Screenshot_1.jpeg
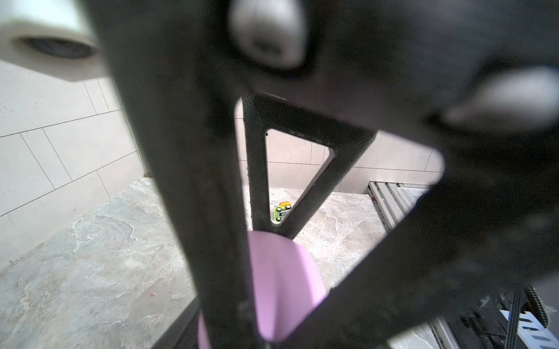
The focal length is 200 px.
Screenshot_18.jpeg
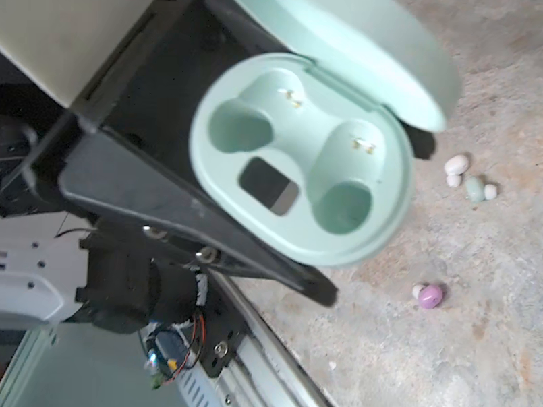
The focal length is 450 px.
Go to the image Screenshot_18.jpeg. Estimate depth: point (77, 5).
152 mm
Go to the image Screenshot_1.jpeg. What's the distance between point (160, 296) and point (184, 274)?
45 mm
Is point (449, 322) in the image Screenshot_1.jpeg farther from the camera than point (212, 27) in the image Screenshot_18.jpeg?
yes
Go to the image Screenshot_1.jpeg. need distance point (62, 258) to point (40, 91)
333 mm
